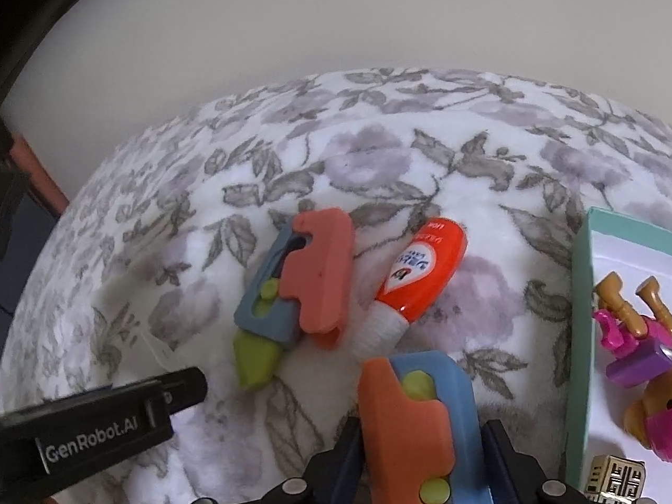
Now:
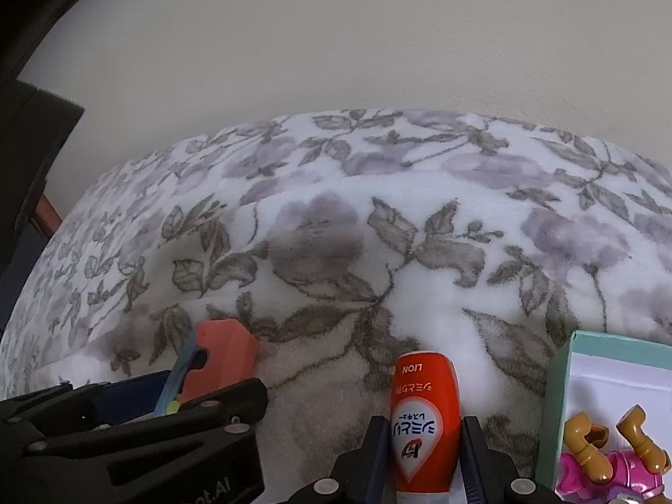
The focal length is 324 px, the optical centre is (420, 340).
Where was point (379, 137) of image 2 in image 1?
[410, 88]
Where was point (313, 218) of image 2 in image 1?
[361, 145]
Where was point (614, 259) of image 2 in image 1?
[618, 180]
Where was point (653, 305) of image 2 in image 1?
[653, 215]
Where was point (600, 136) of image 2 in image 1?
[603, 95]
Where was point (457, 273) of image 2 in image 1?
[492, 181]
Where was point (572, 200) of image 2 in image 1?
[580, 138]
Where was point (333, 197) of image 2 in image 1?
[379, 128]
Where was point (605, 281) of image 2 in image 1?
[611, 195]
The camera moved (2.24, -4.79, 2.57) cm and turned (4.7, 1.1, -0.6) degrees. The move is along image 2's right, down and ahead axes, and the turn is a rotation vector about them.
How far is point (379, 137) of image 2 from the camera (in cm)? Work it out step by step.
Match in image 1: (410, 88)
Lens distortion: too large to triangulate
Depth by eye ≈ 23.0 cm
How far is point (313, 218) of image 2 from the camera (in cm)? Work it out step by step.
Match in image 1: (361, 145)
Lens distortion: too large to triangulate
Depth by eye ≈ 18.2 cm
